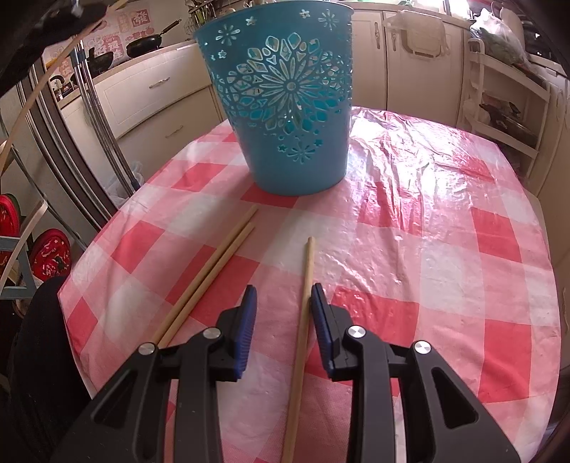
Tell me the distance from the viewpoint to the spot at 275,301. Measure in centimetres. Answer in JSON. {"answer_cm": 13.0}
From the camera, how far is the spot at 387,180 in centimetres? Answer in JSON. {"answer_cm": 18.7}
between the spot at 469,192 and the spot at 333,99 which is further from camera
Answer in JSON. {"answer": "spot at 469,192"}
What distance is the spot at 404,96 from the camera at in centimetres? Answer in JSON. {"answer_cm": 74.5}
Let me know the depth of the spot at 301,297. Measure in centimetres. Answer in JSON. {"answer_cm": 12.9}
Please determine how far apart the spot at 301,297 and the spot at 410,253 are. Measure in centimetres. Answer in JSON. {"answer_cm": 8.2}
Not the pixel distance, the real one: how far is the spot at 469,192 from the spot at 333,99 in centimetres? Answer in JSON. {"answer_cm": 16.4}
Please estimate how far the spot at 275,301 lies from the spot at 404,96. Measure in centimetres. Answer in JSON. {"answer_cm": 108.9}
